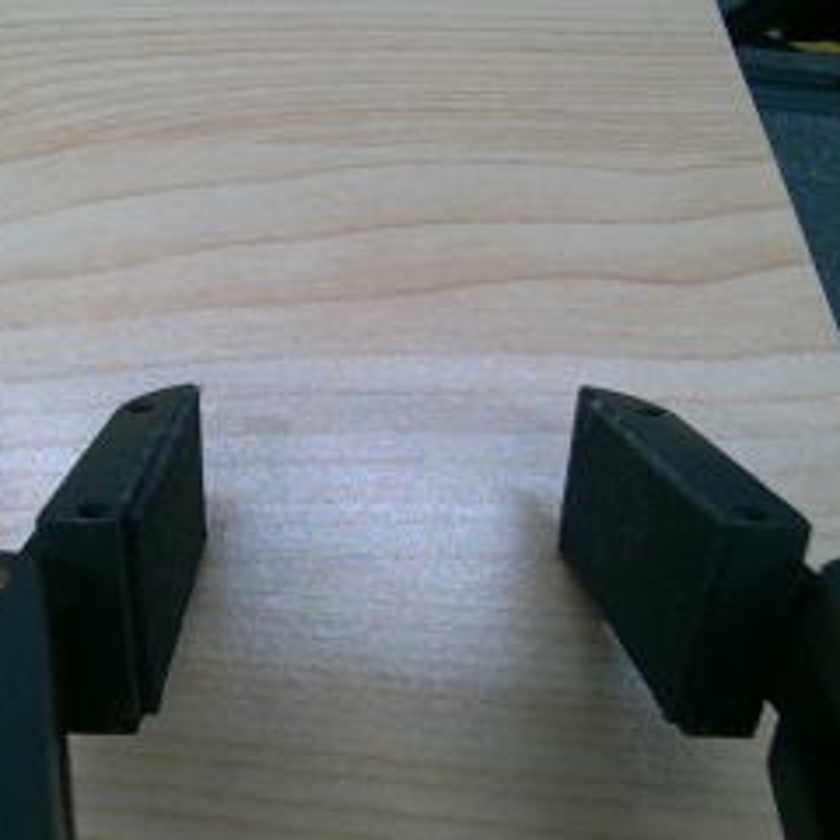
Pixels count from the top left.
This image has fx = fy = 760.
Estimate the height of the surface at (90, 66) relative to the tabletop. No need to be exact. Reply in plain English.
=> It's 0.00 m up.
